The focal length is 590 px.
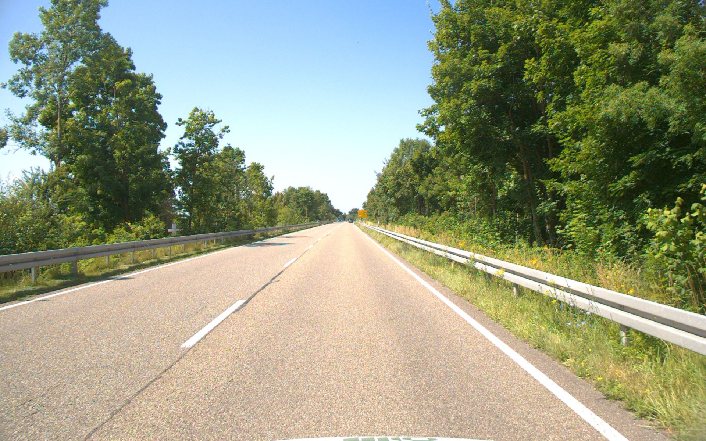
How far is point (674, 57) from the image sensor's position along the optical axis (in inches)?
509

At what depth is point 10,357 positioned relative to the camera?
260 inches

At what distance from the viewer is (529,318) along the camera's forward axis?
7903 millimetres

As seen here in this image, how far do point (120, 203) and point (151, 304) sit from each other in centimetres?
2940

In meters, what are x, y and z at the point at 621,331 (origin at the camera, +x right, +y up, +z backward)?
(2.63, -1.09, -5.93)

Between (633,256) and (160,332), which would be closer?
(160,332)

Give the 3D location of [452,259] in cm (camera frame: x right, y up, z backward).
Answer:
(259, -112, -1647)

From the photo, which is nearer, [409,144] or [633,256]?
[633,256]

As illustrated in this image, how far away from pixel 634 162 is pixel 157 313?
1220 cm

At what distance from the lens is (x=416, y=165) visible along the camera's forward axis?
53.8 metres

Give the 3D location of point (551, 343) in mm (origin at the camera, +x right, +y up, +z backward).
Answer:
(2238, -1396, -6887)

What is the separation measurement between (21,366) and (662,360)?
250 inches

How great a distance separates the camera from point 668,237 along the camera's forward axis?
8.19 m

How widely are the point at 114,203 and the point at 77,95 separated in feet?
22.7

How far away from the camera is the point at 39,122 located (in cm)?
3885

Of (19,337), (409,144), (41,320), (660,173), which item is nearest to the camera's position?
(19,337)

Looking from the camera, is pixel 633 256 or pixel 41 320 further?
pixel 633 256

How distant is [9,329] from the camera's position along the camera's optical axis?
27.1 ft

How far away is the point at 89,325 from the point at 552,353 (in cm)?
633

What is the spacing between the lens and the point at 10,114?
110ft

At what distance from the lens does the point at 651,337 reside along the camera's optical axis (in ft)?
19.6

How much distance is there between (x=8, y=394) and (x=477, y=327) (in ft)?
18.9

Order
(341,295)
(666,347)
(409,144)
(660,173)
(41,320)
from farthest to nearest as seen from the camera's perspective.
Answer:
(409,144)
(660,173)
(341,295)
(41,320)
(666,347)
